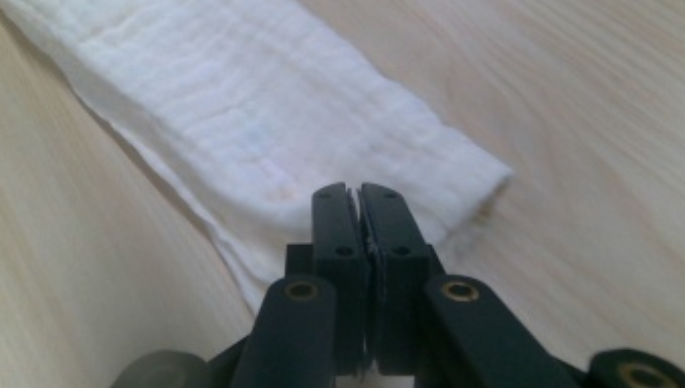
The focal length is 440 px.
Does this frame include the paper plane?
No.
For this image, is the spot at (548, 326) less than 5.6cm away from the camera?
No.
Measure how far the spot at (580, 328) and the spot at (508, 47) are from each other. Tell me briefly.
I'd say 9.7cm.
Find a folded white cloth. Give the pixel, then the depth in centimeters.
(231, 81), 14.3cm
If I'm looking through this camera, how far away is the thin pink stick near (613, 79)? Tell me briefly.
The camera can't see the thin pink stick from here.
